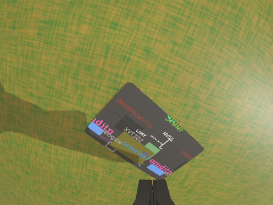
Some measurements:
What distance is pixel <41, 113> from the camera at? In centimetres, please. Tell me briefly.
Answer:
Close to 12.1 centimeters.
Is pixel <248, 157> at a shallower depth than pixel <73, 22>?
Answer:
No.
what depth is the card at pixel <143, 134> at
In centimetres, please. Tell me briefly.
Answer:
Looks like 12.6 centimeters.
The card at pixel <143, 134> from pixel <248, 157>, distance? In centimetres, please. Answer in a sentence.
Answer:
I'd say 11.3 centimeters.
Now find how far pixel <138, 59> is from pixel <41, 113>. In centimetres, please. Answer in a sentence.
Answer:
The distance is about 8.6 centimeters.
Who is nearer to the camera, pixel <18, 174> or pixel <138, 59>? Tell me briefly.
Answer:
Looks like pixel <138, 59>.
